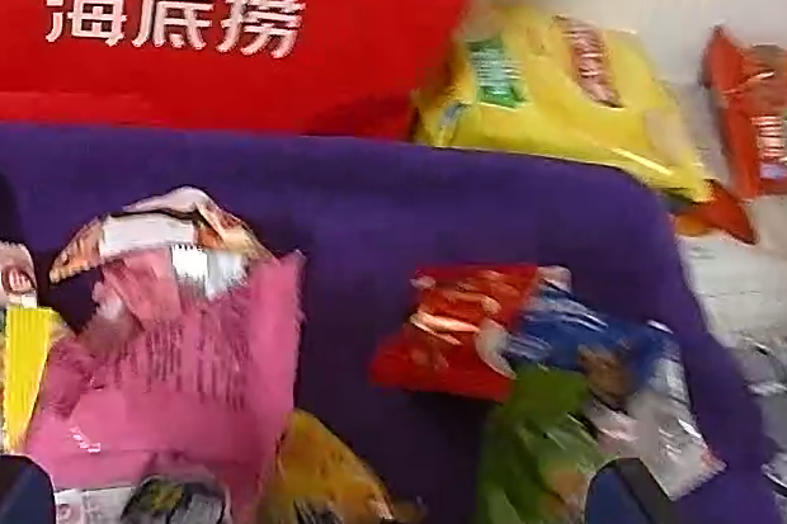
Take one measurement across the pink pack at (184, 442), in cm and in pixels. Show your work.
Real size ≈ 6.6 cm
Edge pixels: (24, 439), (277, 444)
Size in the image = sqrt((277 - 24)^2 + (444 - 439)^2) = 253 px
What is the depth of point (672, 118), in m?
0.419
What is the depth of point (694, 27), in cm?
48.1
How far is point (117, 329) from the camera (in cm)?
21.9
